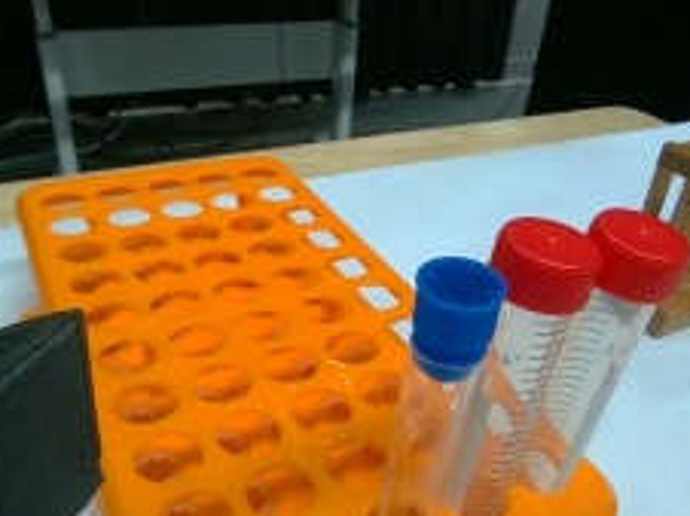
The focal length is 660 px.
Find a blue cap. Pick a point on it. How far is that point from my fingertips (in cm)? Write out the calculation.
Where the fingertips would meet: at (418, 350), depth ≈ 11.2 cm
Blue cap: at (459, 282), depth ≈ 12.2 cm
Ahead = object depth − fingertip depth = 12.2 − 11.2 = 1.0 cm
Right of the fingertips ≈ 0.9 cm
Down from the fingertips ≈ -1.2 cm
Total distance = √(ahead² + right² + down²) = √(1.0² + 0.9² + (-1.2)²) = 1.8 cm
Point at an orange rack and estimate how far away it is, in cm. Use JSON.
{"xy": [242, 303], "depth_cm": 23.5}
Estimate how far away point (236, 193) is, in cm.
30.5
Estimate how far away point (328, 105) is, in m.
2.331
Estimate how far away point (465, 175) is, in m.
0.460
